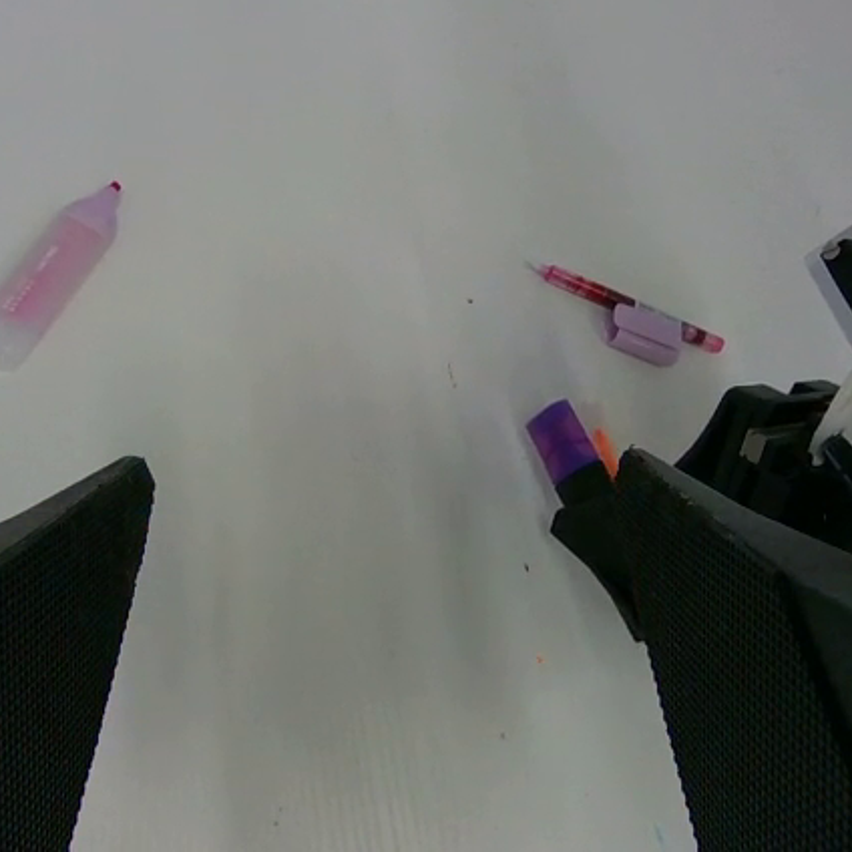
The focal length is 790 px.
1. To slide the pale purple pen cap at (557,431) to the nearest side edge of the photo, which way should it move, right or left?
right
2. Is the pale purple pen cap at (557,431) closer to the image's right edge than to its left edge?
yes
